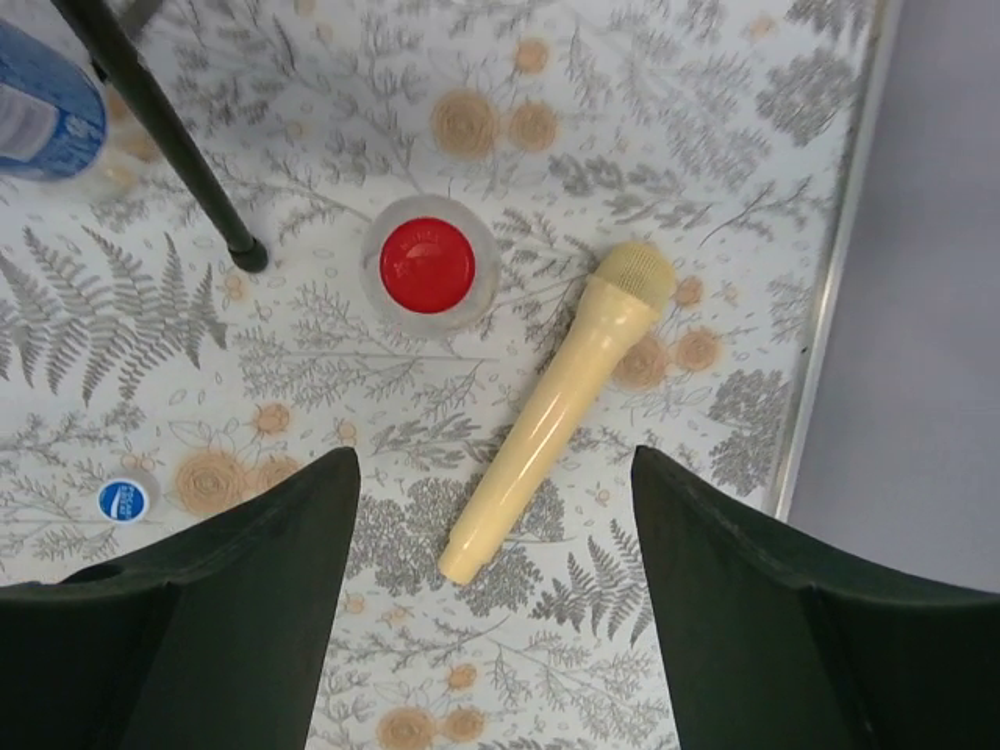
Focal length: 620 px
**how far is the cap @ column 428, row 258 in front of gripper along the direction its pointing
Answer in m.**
0.076 metres

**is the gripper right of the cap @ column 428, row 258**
yes

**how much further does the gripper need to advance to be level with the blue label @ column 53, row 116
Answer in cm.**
14.4 centimetres

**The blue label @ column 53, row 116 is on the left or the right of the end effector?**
left

